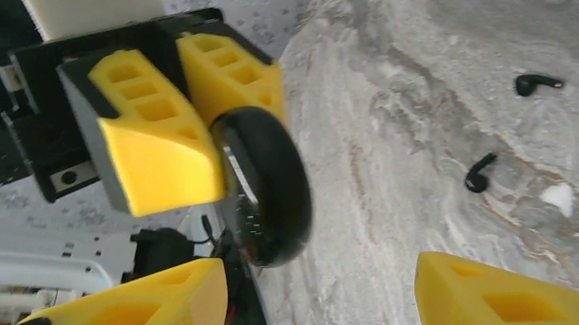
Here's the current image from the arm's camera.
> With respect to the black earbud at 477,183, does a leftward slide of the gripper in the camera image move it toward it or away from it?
away from it
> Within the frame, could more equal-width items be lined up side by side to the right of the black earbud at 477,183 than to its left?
no
